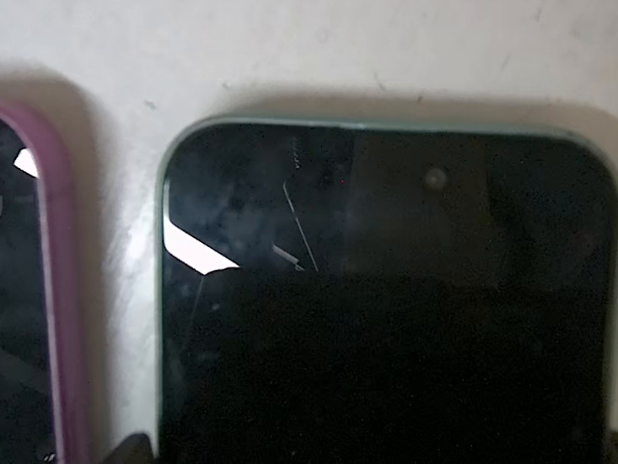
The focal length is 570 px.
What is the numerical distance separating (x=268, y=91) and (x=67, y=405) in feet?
0.194

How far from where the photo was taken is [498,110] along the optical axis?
0.090 meters

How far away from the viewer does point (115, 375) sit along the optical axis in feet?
0.350

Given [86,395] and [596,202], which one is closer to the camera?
[596,202]

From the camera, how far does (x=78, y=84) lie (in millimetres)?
97

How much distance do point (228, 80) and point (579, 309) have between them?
6.6cm

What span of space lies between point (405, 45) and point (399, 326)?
0.138 feet

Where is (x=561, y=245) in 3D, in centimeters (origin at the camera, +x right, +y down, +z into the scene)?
(4.0, 0.2, 8.6)

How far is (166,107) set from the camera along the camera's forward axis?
0.096 m

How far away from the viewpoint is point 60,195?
0.097m

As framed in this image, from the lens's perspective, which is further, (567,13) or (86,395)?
(86,395)

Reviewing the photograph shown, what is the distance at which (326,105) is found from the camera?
0.093 m

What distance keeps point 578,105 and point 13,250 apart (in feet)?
0.310

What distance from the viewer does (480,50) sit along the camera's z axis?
0.289 feet

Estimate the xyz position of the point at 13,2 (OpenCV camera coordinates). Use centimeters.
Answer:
(-4.9, -3.6, 9.6)

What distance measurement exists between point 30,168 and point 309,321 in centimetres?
4.9

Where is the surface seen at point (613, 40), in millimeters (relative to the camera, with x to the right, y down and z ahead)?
(50, -29, 85)

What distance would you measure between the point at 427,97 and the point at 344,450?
0.055m

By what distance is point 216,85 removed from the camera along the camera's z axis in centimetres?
9.4

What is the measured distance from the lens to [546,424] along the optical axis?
0.299 feet
